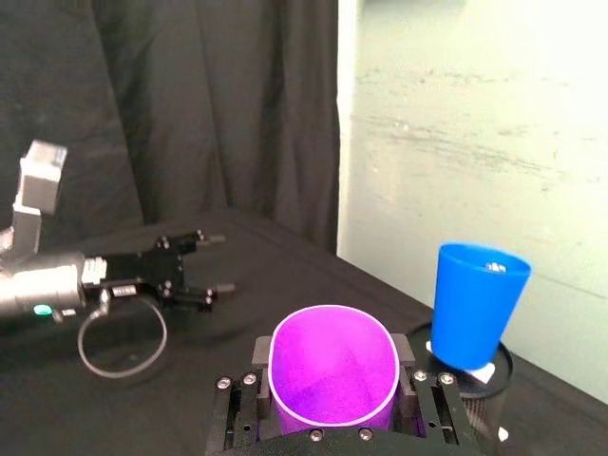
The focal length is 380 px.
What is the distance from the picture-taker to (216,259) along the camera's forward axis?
0.666 metres

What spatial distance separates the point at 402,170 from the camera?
0.866 m

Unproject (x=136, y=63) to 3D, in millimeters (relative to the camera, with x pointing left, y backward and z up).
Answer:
(321, -715, 319)

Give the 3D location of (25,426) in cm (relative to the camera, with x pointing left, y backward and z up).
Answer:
(26.7, -35.7, -19.0)

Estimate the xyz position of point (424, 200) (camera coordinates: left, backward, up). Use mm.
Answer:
(-272, -840, 62)

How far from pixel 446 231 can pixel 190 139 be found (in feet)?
1.951

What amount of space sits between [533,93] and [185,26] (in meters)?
0.646

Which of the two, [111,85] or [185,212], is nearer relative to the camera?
[111,85]

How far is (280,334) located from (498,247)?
0.690 meters

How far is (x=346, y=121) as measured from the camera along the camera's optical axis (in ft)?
3.141

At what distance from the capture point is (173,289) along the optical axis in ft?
1.254

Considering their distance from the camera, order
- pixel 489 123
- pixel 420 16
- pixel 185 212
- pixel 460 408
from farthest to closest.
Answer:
pixel 185 212
pixel 420 16
pixel 489 123
pixel 460 408

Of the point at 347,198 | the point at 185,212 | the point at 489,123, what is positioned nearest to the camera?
the point at 489,123

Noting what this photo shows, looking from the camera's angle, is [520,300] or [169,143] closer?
[520,300]

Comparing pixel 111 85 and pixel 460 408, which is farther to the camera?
pixel 111 85

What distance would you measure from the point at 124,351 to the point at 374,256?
2.318ft

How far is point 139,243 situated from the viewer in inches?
29.09

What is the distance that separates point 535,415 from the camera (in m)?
0.355

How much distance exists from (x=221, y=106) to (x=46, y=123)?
333 millimetres

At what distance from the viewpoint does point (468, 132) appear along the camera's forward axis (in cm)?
71.3

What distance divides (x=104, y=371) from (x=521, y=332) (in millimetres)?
729

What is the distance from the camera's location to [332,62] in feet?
2.898

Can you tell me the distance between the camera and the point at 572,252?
62.3 centimetres
